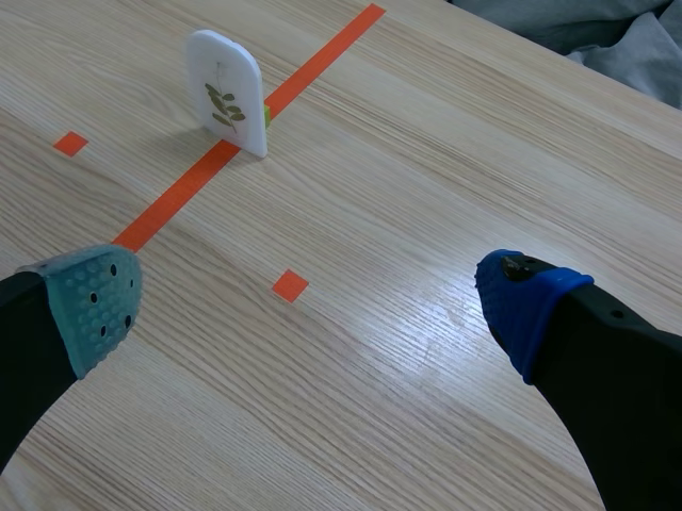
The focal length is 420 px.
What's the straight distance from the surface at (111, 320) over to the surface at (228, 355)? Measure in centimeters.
19.1 cm
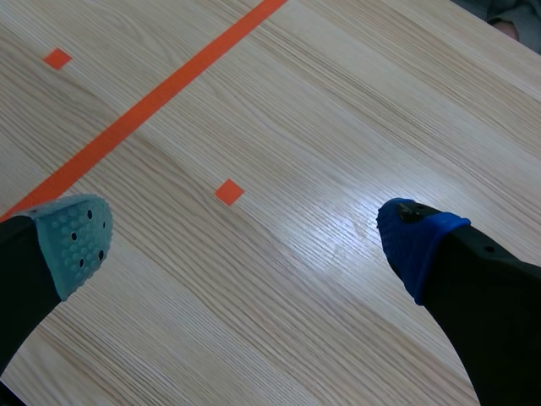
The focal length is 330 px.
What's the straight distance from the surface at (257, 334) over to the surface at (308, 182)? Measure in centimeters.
14.4 cm
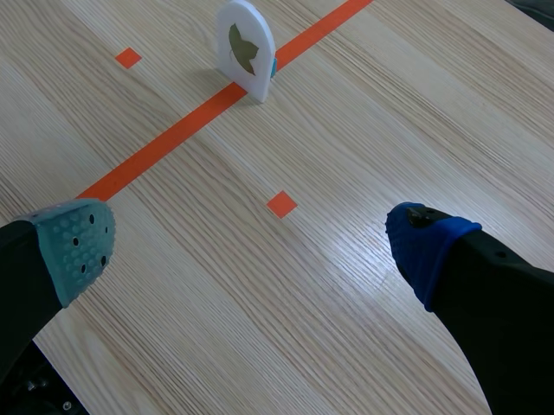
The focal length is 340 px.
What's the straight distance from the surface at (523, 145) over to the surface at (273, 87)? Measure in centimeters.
26.9 cm
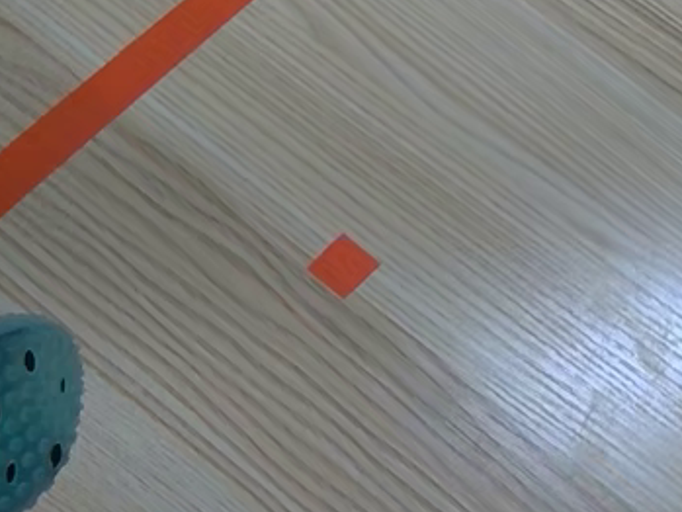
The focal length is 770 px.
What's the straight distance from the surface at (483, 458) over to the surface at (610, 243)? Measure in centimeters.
10.5 cm
